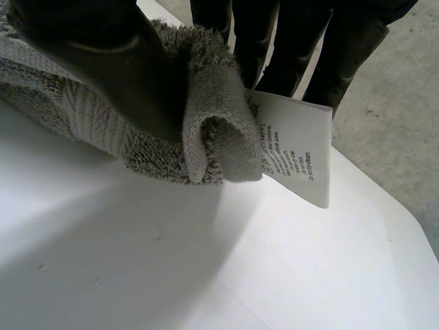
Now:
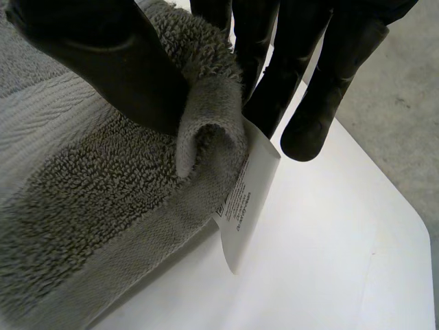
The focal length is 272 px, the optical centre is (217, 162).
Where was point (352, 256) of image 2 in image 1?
[376, 242]
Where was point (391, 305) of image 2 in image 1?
[419, 281]
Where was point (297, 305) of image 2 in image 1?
[355, 283]
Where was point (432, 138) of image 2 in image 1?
[402, 139]
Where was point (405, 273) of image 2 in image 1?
[417, 256]
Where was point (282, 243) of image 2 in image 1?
[324, 233]
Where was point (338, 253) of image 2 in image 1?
[365, 240]
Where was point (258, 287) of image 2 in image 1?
[323, 269]
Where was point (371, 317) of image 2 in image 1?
[410, 292]
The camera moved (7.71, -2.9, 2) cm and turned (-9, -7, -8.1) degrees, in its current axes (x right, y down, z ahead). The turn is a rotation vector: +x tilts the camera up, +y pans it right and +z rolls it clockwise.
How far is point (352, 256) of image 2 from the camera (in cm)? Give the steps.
In image 1: (376, 242)
Lens distortion: small
Corrected for the turn = (376, 242) rotated by (9, 7, 8.1) degrees = (405, 226)
Parallax in x = 405 - 352 = 53 px
Pixels from centre = 405 - 217 = 188 px
Depth = (focal length * move right - pixels from centre * move ahead) / parallax = (272 * 7.71 - 188 * 2) / 53 = (2097.12 - 376) / 53 = 1721.12 / 53 = 32.5 cm
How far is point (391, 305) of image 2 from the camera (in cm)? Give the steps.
In image 1: (419, 281)
Lens distortion: small
Corrected for the turn = (419, 281) rotated by (9, 7, 8.1) degrees = (443, 272)
Parallax in x = 443 - 391 = 52 px
Pixels from centre = 443 - 217 = 226 px
Depth = (focal length * move right - pixels from centre * move ahead) / parallax = (272 * 7.71 - 226 * 2) / 52 = (2097.12 - 452) / 52 = 1645.12 / 52 = 31.6 cm
